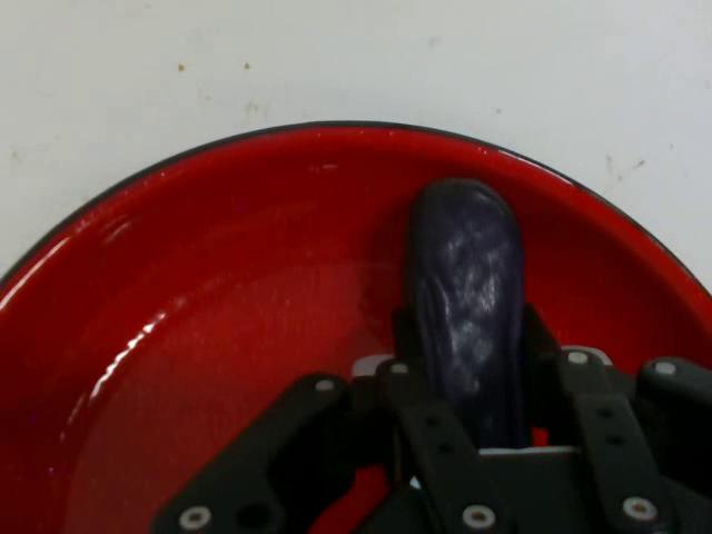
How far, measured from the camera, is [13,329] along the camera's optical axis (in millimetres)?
188

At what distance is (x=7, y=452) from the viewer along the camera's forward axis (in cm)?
19.1

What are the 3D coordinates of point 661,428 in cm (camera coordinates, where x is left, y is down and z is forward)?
(-6.6, 3.5, 14.8)

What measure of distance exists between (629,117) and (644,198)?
0.035m

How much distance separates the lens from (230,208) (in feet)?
0.701

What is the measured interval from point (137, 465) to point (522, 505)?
0.457ft

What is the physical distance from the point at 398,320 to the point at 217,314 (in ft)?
0.219

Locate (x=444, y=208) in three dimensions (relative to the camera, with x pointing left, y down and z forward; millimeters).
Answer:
(-25, -16, 191)

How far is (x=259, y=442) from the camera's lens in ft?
0.408

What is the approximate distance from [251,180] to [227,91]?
0.066 metres

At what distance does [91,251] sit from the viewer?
197mm

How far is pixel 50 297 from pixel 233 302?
5.5cm

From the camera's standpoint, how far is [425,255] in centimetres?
18.6

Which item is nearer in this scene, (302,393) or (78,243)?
(302,393)

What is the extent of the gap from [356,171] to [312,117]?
0.053 metres

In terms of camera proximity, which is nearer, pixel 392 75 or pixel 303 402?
pixel 303 402

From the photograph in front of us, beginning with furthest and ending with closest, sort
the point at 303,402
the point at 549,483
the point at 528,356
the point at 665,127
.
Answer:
the point at 665,127 → the point at 528,356 → the point at 303,402 → the point at 549,483

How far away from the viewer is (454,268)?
0.598 ft

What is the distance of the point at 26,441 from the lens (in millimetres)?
196

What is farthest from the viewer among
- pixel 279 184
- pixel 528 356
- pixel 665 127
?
pixel 665 127

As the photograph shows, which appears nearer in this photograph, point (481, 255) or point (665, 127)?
point (481, 255)

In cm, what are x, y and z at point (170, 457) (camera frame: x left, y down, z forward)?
(5.7, 5.9, 20.9)

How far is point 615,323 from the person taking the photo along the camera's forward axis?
210 millimetres
